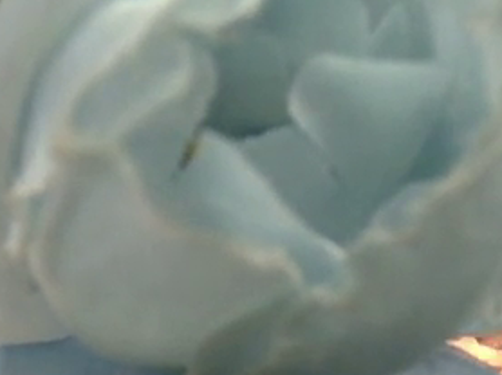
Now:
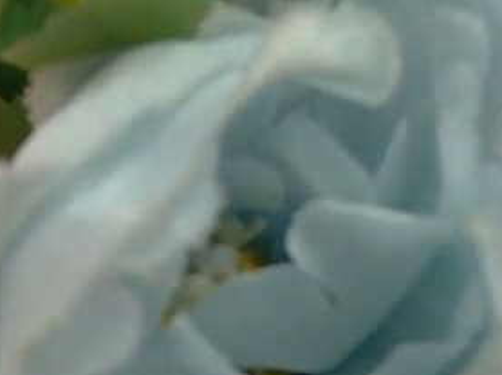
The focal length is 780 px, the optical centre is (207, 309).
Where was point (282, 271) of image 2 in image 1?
moved
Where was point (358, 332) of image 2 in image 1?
moved
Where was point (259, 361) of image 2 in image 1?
moved
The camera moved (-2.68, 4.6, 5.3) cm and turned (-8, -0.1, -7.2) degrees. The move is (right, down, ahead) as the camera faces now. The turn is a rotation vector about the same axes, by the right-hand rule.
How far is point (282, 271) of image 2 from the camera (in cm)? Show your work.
Same point in image 1: it moved, so can't triangulate
Depth by eye ≈ 6.2 cm
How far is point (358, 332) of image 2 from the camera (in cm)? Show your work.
Same point in image 1: it moved, so can't triangulate
Depth by eye ≈ 6.5 cm
